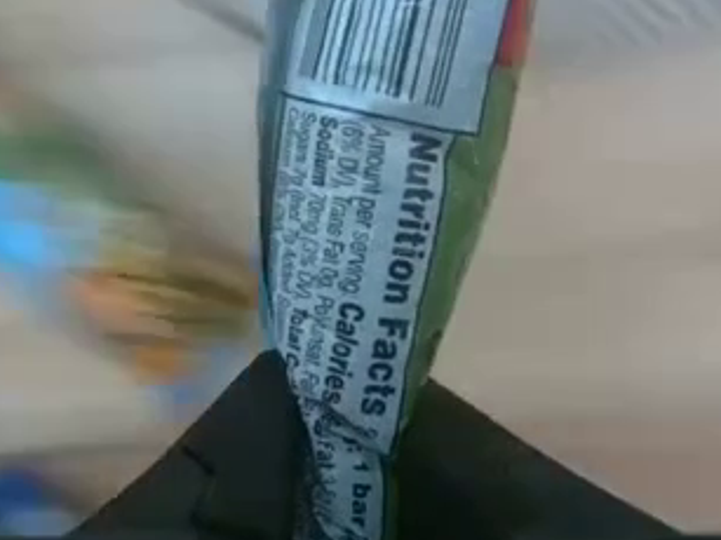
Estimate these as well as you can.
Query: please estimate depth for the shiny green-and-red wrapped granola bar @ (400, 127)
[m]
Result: Around 0.08 m.
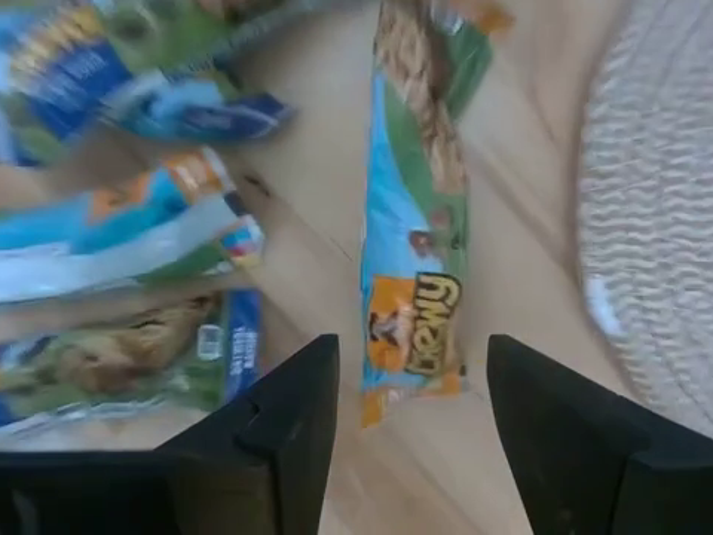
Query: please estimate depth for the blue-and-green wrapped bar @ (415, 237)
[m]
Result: Around 0.13 m.
